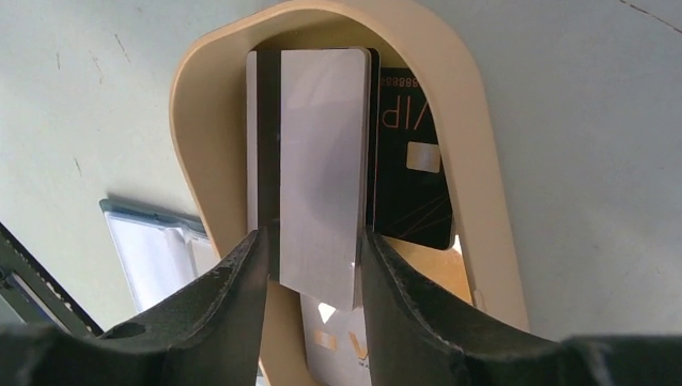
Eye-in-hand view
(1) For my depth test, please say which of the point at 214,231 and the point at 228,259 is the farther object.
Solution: The point at 214,231
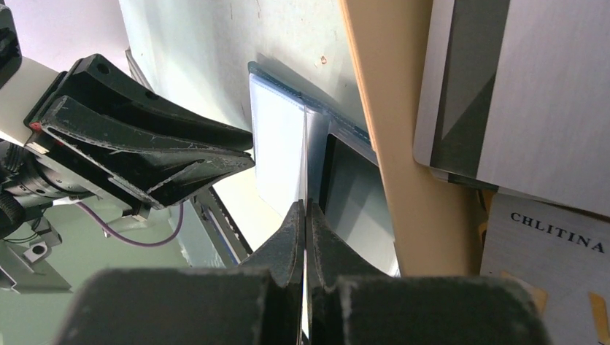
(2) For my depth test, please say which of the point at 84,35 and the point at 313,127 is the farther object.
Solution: The point at 84,35
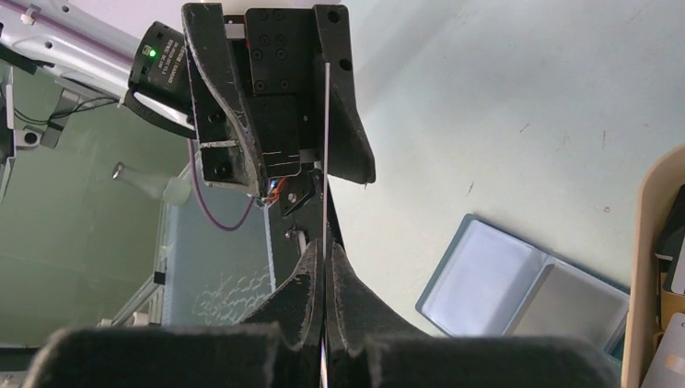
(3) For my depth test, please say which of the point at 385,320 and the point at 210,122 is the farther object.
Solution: The point at 210,122
